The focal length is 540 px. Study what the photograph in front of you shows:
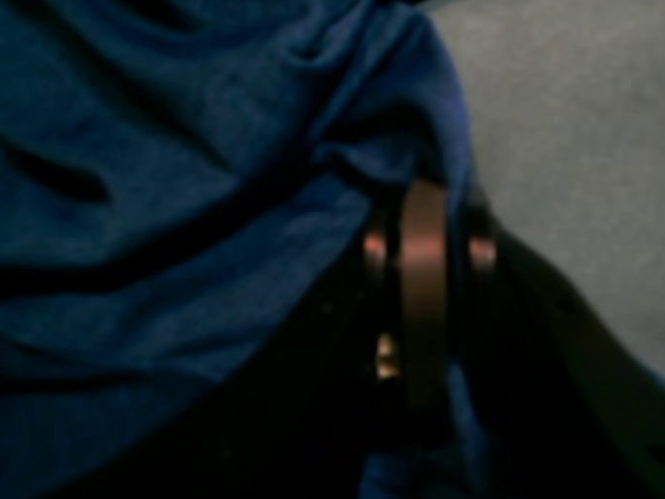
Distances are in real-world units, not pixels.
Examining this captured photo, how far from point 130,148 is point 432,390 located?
0.08 metres

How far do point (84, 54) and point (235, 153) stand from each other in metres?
0.04

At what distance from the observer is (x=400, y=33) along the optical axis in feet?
0.36

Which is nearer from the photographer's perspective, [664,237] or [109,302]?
[664,237]

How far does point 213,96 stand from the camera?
4.47 inches

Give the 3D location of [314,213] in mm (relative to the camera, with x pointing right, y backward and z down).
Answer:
(-3, -116, -8)

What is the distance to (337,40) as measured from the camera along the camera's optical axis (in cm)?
11.1

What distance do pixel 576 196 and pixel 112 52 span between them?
0.333ft

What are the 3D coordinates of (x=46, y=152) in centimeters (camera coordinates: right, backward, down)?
(-6.0, -13.1, -2.1)

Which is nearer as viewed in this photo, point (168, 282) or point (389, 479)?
point (389, 479)

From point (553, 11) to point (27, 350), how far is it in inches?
5.59

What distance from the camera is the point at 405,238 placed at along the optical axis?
0.09m

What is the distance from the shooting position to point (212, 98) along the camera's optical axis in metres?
0.11

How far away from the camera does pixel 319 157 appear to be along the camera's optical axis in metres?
0.12

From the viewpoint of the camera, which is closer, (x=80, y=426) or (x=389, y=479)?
(x=389, y=479)

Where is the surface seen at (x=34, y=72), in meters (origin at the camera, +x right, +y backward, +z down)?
(-0.064, -0.134, -0.039)

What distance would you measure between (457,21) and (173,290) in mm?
90

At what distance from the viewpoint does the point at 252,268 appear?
0.12 meters

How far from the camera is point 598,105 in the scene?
0.354ft

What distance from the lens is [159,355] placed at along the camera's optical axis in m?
0.12

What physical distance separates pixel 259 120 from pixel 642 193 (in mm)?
79
